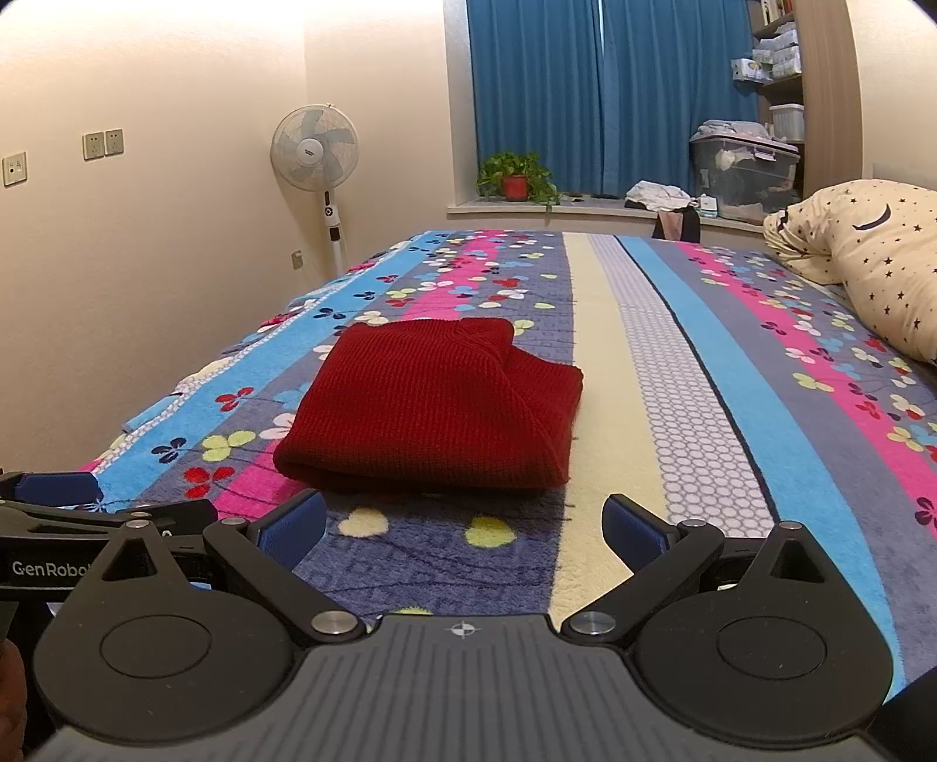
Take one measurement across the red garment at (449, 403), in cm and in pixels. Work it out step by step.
True size ≈ 29.0 cm
Opposite edges: (299, 406), (577, 402)
Apparent size = √((577 - 299)² + (406 - 402)²) = 278 px
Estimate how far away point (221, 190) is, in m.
1.488
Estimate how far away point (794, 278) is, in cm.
112.6
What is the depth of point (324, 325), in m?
0.795
